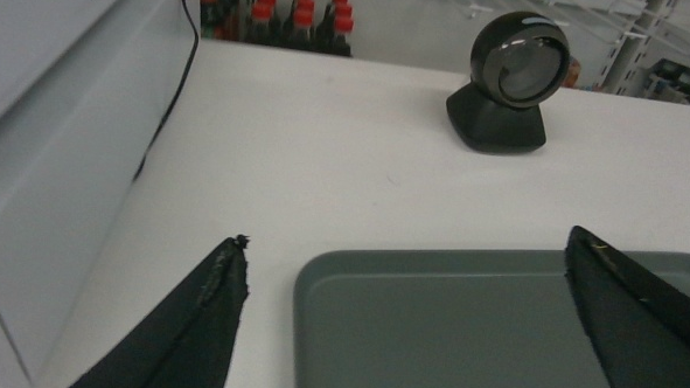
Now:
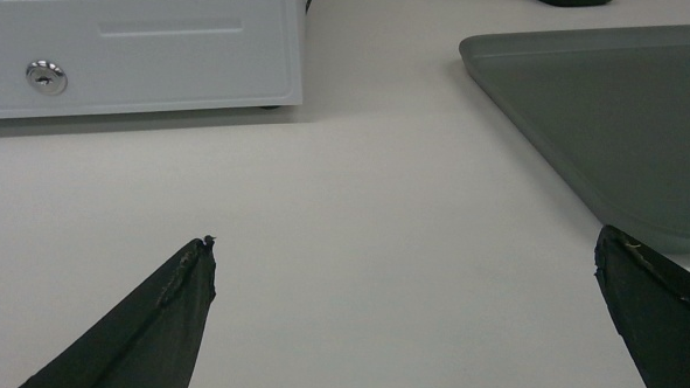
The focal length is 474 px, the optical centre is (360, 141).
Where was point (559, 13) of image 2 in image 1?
[470, 165]
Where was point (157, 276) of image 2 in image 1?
on the gripper
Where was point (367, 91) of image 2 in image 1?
hidden
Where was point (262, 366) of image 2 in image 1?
out of view
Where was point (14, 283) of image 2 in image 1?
out of view
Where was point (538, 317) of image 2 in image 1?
out of view
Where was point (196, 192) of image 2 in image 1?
out of view
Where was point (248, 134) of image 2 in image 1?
out of view
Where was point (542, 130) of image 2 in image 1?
out of view
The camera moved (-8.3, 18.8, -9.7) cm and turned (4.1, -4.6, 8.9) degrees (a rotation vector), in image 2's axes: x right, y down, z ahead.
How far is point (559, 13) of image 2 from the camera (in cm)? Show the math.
Match in image 1: (470, 165)
Lens distortion: small
Corrected for the turn = (470, 165) rotated by (-4.1, 4.6, -8.9) degrees = (517, 179)
Shift in y = 179 - 13 = 166 px
Pixels from centre = 179 - 141 = 38 px
Depth = (focal length * move down - pixels from centre * move ahead) / shift = (474 * 18.8 - 38 * (-9.7)) / 166 = (8911.2 - (-368.6)) / 166 = 9279.8 / 166 = 55.9 cm
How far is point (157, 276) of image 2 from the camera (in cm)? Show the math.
Match in image 1: it moves with the camera, so can't triangulate
Depth ≈ 8.3 cm
